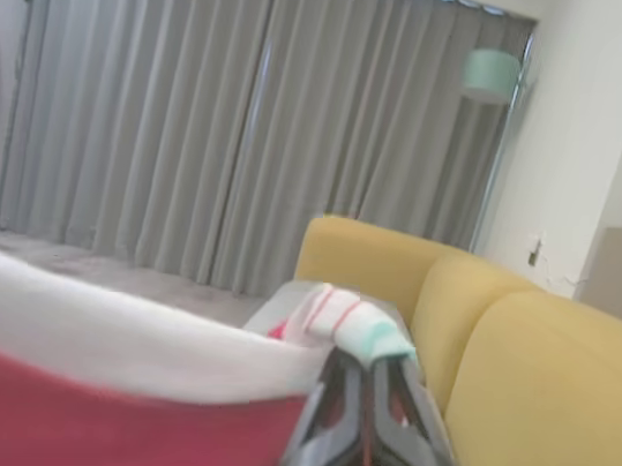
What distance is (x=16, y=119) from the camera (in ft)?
12.564

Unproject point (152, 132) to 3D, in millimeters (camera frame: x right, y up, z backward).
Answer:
(-976, 615, -3752)

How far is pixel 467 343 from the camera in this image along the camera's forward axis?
56.09 inches

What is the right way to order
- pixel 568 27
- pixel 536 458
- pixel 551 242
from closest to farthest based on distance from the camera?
pixel 536 458
pixel 551 242
pixel 568 27

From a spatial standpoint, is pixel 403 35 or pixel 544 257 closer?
pixel 544 257

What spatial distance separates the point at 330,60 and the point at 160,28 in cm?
104.5

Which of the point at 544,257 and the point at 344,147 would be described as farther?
the point at 344,147

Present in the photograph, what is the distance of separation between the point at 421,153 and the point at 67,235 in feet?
7.627

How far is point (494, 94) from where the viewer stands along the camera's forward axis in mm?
2976

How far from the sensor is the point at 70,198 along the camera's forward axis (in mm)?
3822

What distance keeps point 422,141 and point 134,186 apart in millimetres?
1838

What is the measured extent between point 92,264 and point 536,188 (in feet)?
8.187

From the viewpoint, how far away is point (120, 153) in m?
3.780

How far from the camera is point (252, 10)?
144.05 inches

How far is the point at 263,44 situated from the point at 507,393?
3.095 meters

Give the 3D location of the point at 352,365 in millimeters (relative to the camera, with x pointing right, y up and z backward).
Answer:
(7, -21, -90)

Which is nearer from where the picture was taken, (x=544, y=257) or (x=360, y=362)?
(x=360, y=362)

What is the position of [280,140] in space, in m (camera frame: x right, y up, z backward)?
(-0.180, 0.566, -3.672)

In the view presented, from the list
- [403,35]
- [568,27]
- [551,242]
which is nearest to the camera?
[551,242]

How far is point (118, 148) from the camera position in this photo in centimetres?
377.8

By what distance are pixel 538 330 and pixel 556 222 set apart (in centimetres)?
106.8

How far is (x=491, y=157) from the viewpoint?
3.545 metres

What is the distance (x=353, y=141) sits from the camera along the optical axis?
362.9 cm
